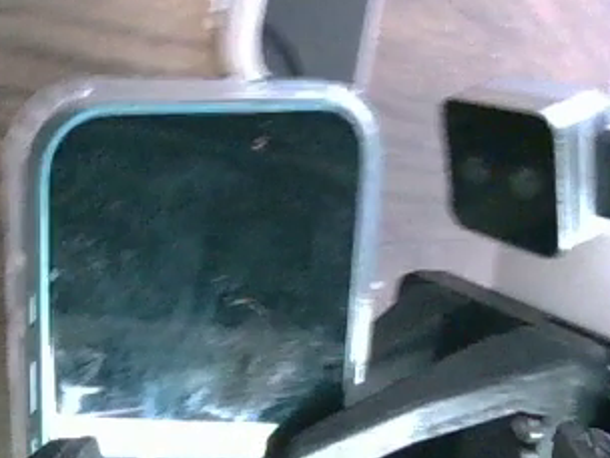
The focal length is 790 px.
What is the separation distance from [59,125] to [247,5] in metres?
0.121

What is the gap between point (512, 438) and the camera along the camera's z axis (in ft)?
0.638

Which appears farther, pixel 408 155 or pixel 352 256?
pixel 408 155

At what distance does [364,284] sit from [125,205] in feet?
0.193

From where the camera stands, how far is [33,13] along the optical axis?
18.4 centimetres

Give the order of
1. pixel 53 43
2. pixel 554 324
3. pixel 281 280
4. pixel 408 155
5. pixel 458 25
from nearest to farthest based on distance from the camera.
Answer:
pixel 281 280
pixel 53 43
pixel 554 324
pixel 408 155
pixel 458 25

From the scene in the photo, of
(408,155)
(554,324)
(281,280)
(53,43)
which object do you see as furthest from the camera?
(408,155)

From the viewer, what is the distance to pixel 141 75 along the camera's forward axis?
217 millimetres

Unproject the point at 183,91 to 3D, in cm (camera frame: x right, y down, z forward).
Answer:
(-2.2, -2.5, 14.0)

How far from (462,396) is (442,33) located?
0.250 metres

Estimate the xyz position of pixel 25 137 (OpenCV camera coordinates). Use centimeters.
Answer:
(-4.6, -1.5, 12.9)

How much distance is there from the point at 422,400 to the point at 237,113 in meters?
0.080

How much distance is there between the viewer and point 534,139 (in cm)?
20.0

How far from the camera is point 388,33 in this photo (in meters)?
0.339

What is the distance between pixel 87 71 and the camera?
0.658 feet

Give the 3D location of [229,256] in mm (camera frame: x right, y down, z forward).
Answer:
(-14, 5, 153)

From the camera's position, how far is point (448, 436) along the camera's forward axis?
0.670ft

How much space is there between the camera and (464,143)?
0.220 m

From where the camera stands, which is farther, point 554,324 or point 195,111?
point 554,324

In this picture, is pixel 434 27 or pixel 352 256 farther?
pixel 434 27

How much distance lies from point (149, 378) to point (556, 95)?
128mm

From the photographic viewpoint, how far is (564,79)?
60.6cm

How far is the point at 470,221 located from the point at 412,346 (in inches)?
1.67
